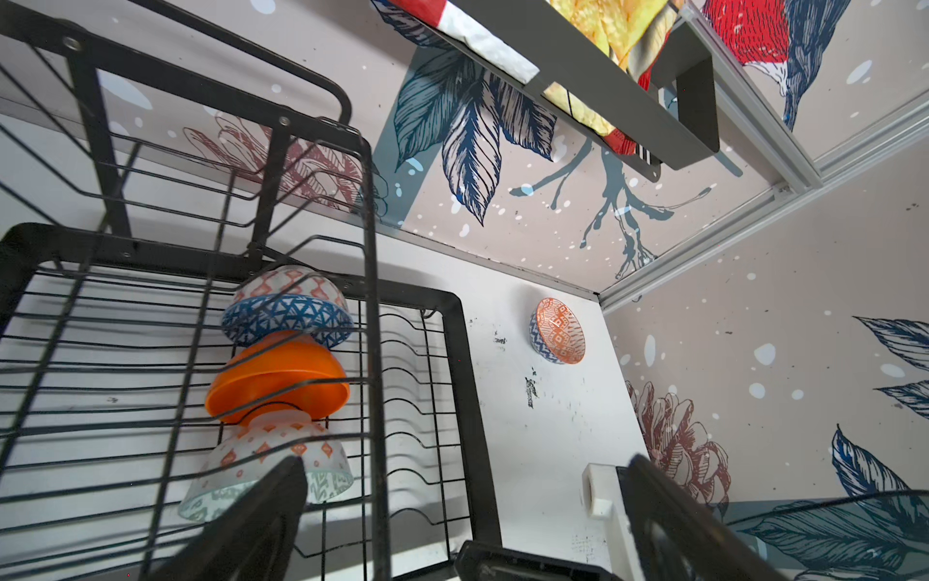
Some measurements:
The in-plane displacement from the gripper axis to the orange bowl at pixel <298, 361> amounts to 0.132 meters left and 0.086 meters down.
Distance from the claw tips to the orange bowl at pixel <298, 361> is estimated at 0.220 meters.
